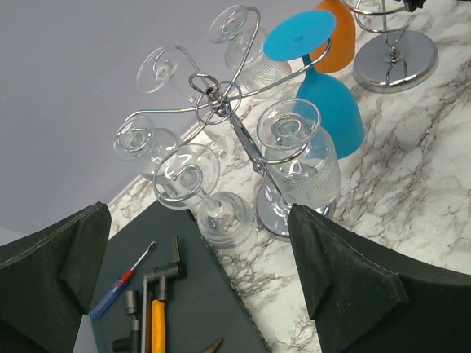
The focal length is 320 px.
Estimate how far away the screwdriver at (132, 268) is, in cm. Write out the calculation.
True span ≈ 19.7 cm
Opposite edges: (92, 318), (155, 242)
Apparent span = √((155 - 92)² + (318 - 242)²) = 99 px
Depth = focal length · true span / apparent span = 320 · 19.7 / 99 = 63.7 cm
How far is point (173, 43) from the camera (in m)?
0.672
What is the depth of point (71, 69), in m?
0.602
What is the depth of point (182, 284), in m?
0.587
